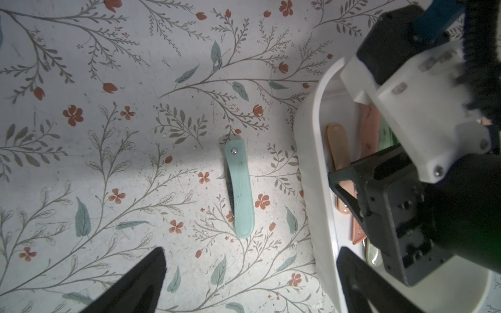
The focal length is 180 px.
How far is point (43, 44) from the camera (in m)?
0.15
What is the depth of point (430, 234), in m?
0.11
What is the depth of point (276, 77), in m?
0.19
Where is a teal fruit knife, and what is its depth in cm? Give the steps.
Location: (237, 170)
Edges: (233, 139), (245, 237)
Apparent size = √((245 - 233)² + (237 - 139)²) = 99 px
Physical size ≈ 9.5 cm
Depth = focal length · physical size / apparent size = 180 · 9.5 / 99 = 17.3 cm
